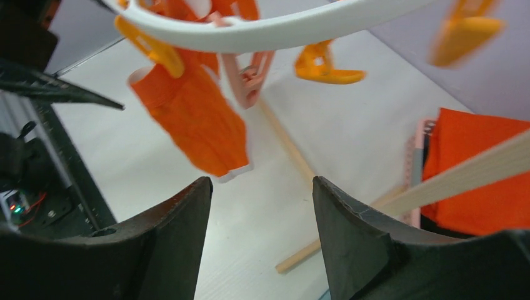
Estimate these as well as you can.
If the gripper moves 200mm in the direction it points, is it still short of the orange cloth at (488, 209), or not?
no
Do I correct left or right to get aligned with the orange cloth at (488, 209)?
Right, judging by the image.
